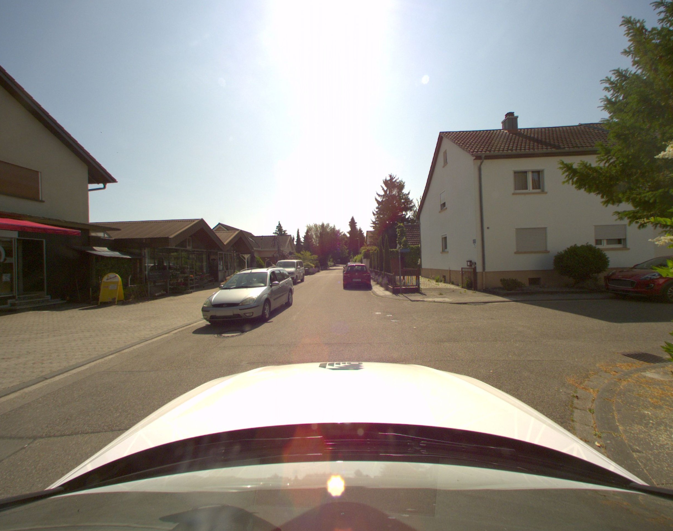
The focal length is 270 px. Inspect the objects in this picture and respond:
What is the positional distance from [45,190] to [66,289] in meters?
4.36

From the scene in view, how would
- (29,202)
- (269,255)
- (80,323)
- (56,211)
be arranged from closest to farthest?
(80,323) → (29,202) → (56,211) → (269,255)

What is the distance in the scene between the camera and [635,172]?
3094 millimetres

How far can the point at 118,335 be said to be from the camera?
674cm

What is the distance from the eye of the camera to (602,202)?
349 cm

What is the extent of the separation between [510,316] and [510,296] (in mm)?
4390

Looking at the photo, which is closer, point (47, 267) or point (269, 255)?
point (47, 267)

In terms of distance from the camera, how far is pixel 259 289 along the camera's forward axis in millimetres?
8003

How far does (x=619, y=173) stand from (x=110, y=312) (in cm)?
1389

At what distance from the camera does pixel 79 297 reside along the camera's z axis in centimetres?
1276

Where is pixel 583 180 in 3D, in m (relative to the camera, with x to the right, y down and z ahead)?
(3.29, -1.12, 3.52)

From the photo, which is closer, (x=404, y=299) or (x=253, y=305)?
(x=253, y=305)

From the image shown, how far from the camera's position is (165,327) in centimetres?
741

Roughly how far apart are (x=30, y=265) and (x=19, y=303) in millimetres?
1953

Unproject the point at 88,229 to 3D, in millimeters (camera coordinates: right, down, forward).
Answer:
(-12427, -1781, 13419)

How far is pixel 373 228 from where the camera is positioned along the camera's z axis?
63.9 m

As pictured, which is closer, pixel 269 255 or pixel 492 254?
pixel 492 254

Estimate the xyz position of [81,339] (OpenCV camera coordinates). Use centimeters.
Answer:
(-603, 174, 640)

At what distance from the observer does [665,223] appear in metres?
2.21

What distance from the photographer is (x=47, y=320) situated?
8.62m

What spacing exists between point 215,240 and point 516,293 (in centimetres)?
1865

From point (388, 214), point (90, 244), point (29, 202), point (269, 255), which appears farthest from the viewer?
point (388, 214)

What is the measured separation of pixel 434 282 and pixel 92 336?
655 inches
